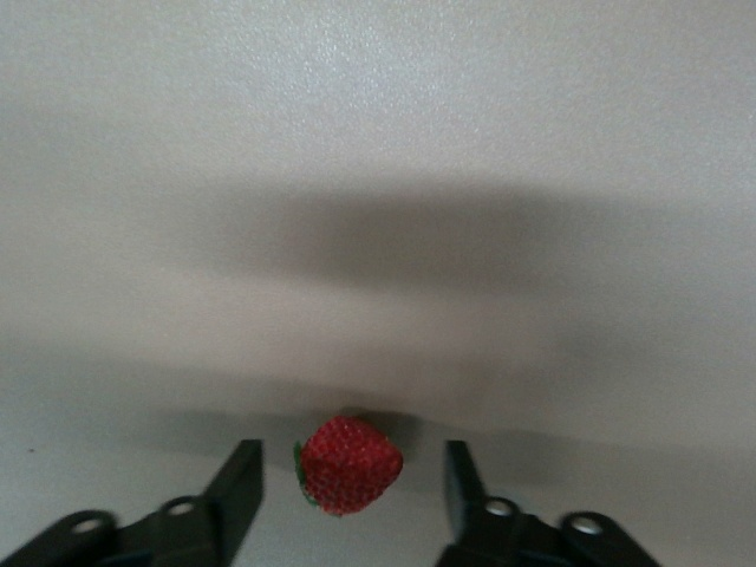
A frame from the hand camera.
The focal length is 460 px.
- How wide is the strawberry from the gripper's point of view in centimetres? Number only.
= 3.3
